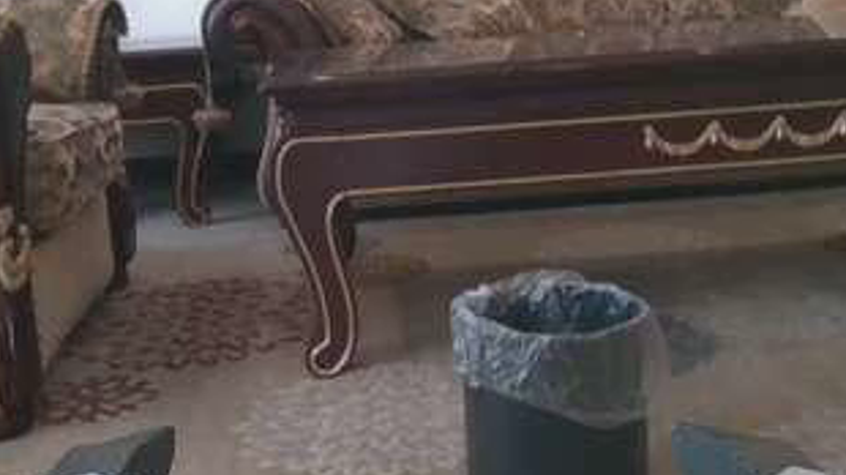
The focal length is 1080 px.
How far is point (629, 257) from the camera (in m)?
2.43
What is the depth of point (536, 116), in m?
1.75
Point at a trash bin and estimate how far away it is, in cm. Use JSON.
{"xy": [558, 350], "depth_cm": 114.9}
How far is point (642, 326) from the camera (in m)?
1.20
